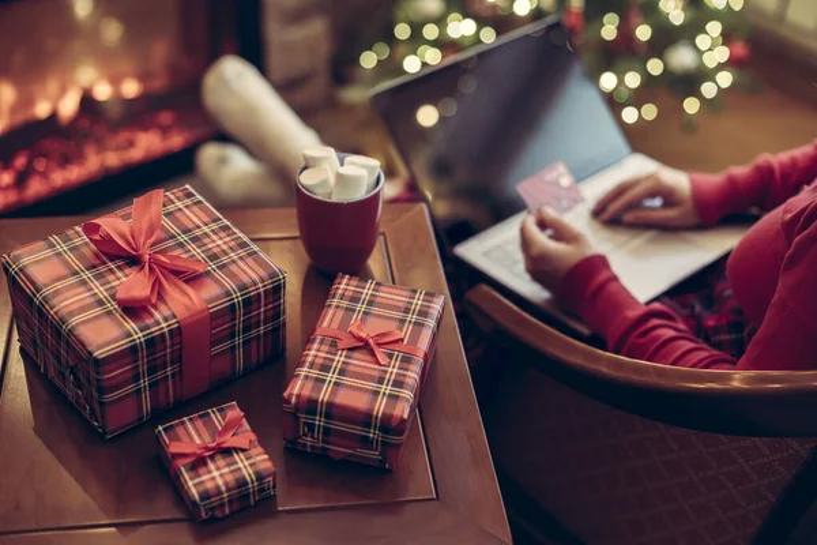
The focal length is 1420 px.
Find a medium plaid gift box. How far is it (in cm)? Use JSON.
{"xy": [362, 372], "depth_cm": 116.7}
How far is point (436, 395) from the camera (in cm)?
123.8
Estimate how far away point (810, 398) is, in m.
1.114
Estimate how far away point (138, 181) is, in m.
2.163
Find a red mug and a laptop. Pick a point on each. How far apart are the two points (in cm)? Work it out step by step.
Red mug: at (339, 228), depth ≈ 129.3 cm
Laptop: at (520, 141), depth ≈ 161.2 cm
Offset in the image plane ≈ 22.0 cm
Depth offset = 161.2 − 129.3 = 31.9 cm
Straight-line distance = √(offset in the image plane² + depth offset²) = √(22.0² + 31.9²) = 38.8 cm
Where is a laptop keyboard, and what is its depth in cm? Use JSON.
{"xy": [579, 221], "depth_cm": 155.5}
